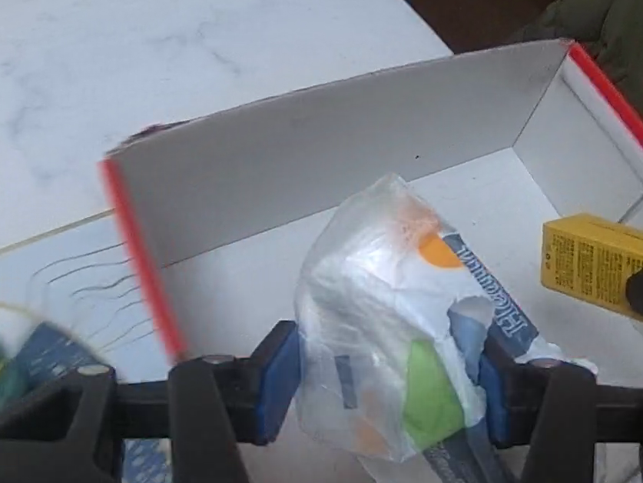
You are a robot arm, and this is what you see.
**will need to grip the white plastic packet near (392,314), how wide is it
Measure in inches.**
The white plastic packet near (392,314): about 1.8 inches.

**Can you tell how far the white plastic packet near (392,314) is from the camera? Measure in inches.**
Depth: 5.0 inches.

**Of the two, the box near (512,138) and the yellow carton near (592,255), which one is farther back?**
My answer is the box.

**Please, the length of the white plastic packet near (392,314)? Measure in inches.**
It measures roughly 2.8 inches.

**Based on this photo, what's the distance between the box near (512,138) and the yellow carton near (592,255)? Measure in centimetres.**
Estimated: 18.1 centimetres.

